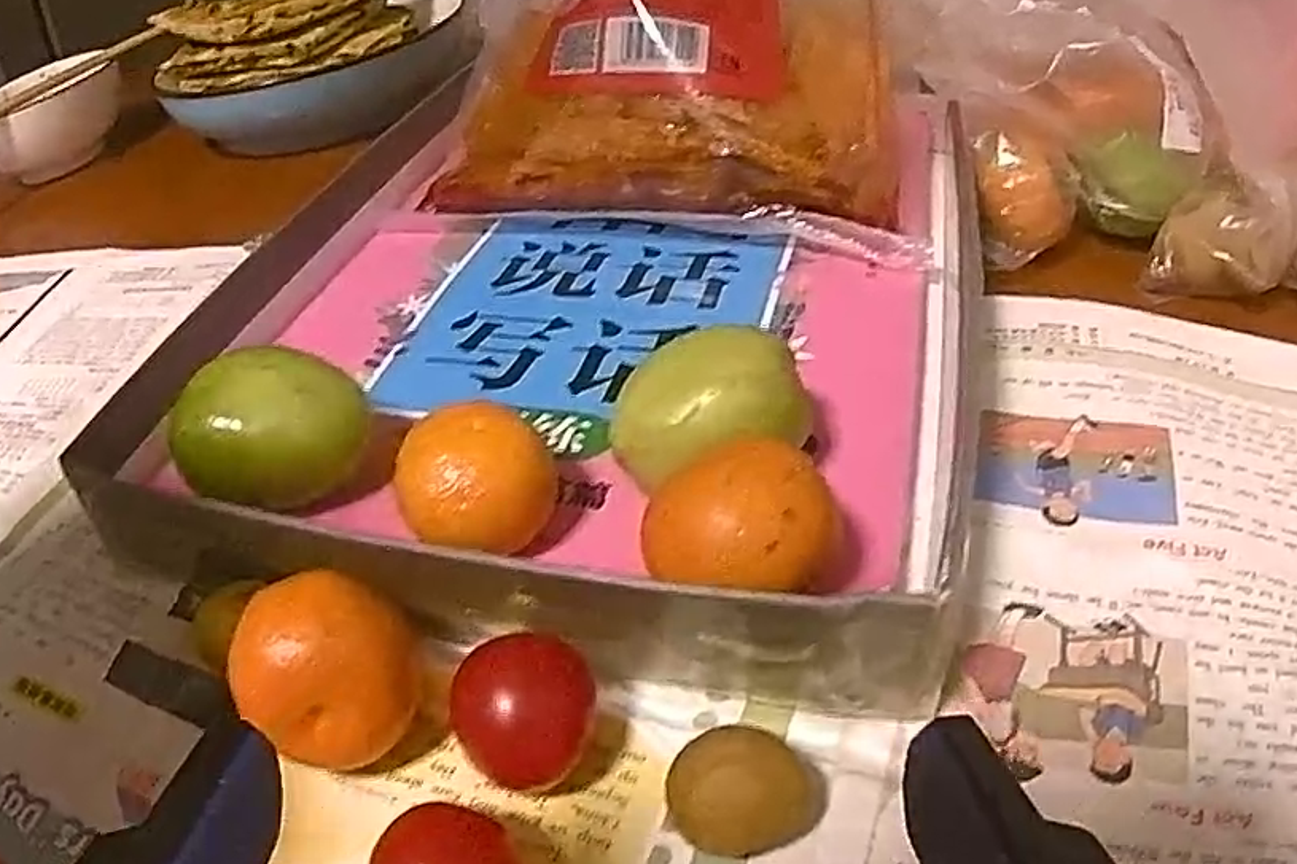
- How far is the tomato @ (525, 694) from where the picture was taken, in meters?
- 0.183 meters from the camera.
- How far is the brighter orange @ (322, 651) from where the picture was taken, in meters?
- 0.185 meters from the camera.
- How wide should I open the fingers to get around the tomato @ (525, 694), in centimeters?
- It measures about 2.8 centimeters.
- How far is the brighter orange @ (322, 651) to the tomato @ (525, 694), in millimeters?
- Just about 41 millimeters.
